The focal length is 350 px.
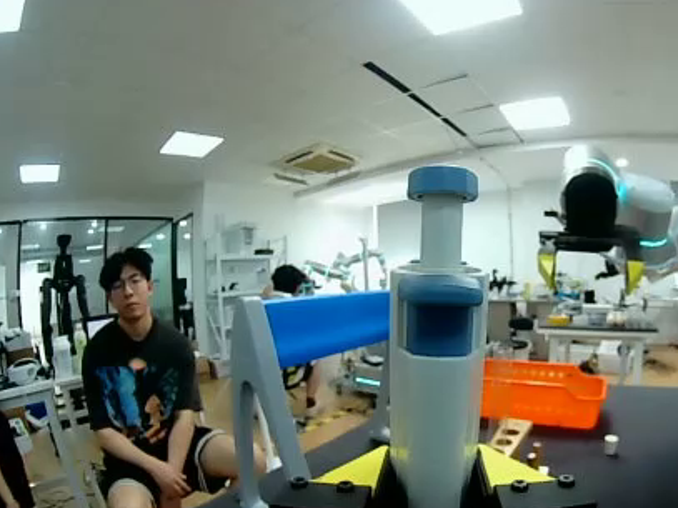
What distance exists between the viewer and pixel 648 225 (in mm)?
416

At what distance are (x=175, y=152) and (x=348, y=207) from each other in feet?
11.883

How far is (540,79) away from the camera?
224.8 centimetres

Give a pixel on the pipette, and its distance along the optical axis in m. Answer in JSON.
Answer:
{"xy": [433, 452], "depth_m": 0.082}

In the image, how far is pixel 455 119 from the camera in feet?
10.529

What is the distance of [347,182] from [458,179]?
16.759 feet

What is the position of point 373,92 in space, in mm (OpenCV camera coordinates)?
(220, -1390, 2809)

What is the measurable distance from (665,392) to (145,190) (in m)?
5.956

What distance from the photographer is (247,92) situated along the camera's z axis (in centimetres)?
272.1

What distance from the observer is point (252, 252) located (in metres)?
4.947

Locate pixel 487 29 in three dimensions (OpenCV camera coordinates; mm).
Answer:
(807, -1501, 1803)

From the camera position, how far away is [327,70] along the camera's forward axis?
2.481m

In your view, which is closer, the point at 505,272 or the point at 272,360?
the point at 272,360

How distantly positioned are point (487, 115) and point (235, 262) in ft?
12.004

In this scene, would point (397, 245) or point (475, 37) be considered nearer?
point (475, 37)

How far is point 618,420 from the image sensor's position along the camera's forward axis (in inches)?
17.69

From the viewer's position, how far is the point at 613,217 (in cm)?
33.7

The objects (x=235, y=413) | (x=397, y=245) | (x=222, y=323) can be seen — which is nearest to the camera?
(x=235, y=413)
